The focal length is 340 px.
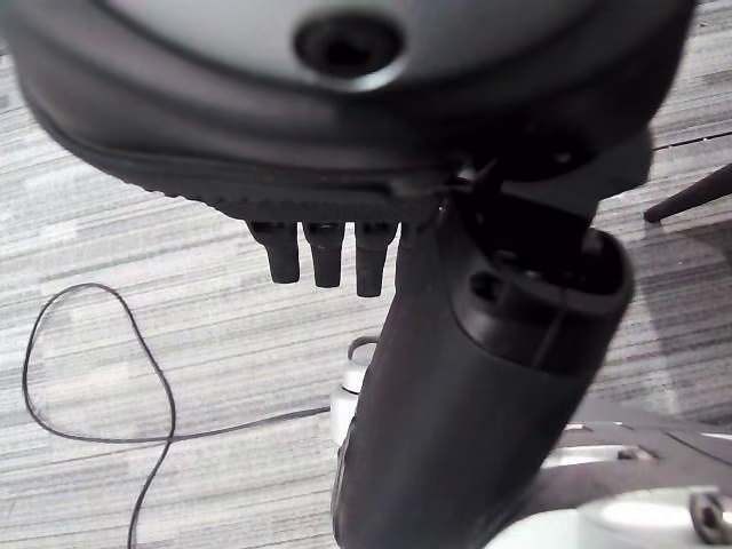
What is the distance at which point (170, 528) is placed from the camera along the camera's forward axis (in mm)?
589

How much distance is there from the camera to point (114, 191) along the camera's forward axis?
2.284 ft

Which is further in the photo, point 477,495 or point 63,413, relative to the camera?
point 63,413

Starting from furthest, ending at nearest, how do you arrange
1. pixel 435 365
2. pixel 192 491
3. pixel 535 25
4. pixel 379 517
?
pixel 192 491
pixel 379 517
pixel 435 365
pixel 535 25

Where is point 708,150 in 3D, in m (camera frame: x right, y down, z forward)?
(0.589, -0.231, 0.589)

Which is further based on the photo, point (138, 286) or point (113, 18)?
point (138, 286)

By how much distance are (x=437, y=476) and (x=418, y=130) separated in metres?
0.068

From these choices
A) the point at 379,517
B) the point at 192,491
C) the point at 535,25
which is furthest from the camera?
the point at 192,491

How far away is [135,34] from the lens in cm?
3.9

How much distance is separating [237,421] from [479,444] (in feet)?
2.076

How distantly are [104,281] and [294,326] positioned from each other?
38.8 cm

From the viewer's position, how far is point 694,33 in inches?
24.17

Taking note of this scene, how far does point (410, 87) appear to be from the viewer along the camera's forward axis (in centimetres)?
3.9

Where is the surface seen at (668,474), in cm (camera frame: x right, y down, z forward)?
(9.7, 6.1, 10.9)

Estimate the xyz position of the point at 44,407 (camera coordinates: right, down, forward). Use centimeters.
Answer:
(-59.8, 22.9, 63.2)

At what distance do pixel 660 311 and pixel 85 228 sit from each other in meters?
1.063

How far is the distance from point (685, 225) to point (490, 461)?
73.2 cm

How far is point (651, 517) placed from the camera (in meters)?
0.078

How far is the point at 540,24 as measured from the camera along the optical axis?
0.036 metres

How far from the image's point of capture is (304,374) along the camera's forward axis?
2.001ft

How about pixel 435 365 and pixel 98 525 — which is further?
pixel 98 525

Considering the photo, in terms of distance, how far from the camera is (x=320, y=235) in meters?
0.120

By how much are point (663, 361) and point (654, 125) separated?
0.405 m
